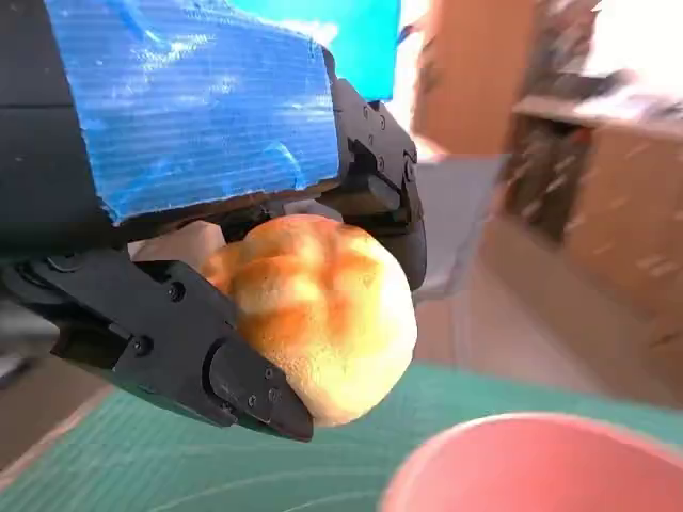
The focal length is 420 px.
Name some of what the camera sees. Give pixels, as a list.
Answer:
- bun (315, 315)

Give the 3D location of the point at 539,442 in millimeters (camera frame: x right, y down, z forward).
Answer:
(116, 107, 242)

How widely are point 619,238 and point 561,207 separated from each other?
24.05 inches

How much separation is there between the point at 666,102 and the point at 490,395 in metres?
2.449

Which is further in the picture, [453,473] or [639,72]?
[639,72]

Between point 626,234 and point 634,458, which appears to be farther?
point 626,234

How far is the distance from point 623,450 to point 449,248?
0.913 m

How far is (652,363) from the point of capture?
5.347 feet

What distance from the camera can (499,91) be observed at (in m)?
3.010

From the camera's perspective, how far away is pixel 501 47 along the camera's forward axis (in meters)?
2.889

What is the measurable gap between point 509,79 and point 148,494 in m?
3.330

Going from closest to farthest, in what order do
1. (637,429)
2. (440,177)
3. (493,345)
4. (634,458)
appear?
1. (634,458)
2. (637,429)
3. (440,177)
4. (493,345)

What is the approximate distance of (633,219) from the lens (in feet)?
6.440

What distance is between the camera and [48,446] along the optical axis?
296mm

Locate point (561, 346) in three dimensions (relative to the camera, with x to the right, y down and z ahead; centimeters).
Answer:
(94.1, 37.2, 176.5)

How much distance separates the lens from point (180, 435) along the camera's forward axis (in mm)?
317

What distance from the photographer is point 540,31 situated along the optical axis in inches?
110.75

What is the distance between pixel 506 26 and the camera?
2830 mm
